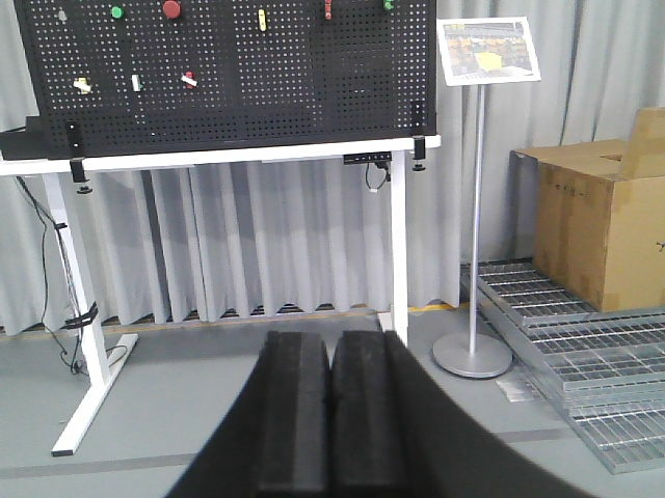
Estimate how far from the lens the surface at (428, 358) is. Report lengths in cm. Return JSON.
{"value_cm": 190.2}
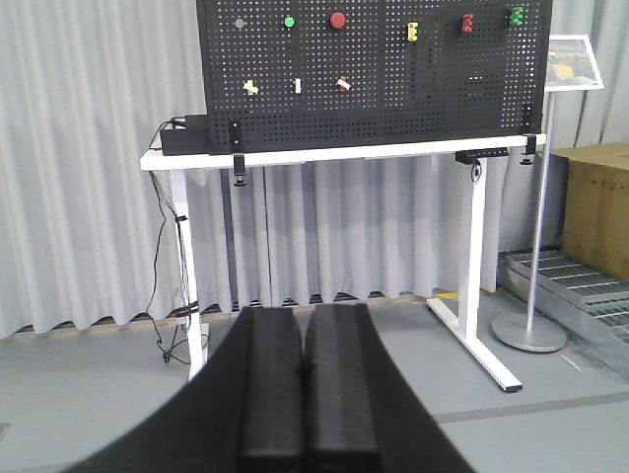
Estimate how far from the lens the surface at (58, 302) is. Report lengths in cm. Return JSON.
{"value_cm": 211.2}
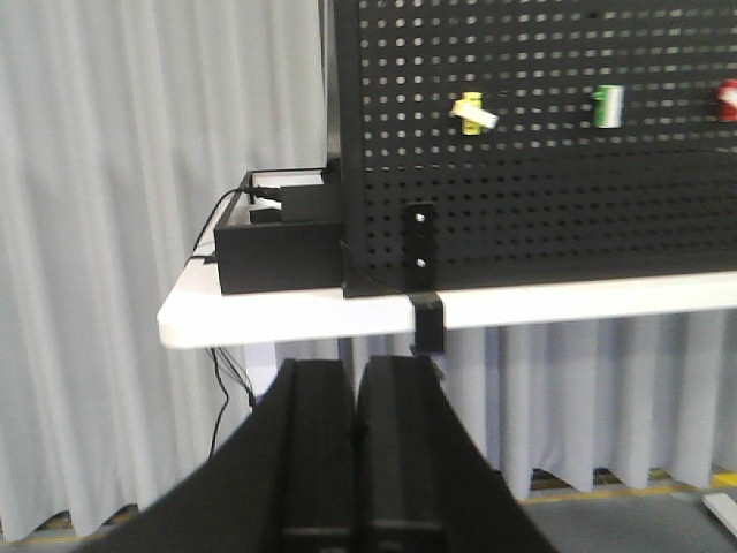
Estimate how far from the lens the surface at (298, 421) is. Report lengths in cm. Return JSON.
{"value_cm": 9.3}
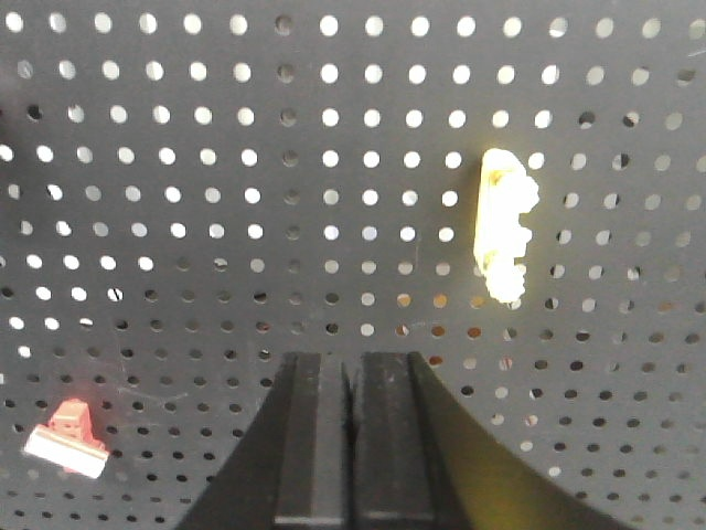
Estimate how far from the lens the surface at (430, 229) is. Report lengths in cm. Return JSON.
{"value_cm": 22.9}
